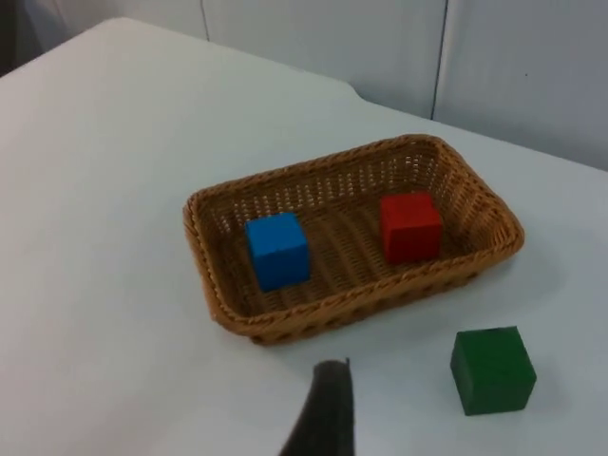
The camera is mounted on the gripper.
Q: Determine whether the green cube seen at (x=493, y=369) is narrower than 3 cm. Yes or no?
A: no
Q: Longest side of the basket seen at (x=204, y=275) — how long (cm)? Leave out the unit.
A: 29
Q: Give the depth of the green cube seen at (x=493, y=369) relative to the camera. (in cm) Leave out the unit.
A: 44
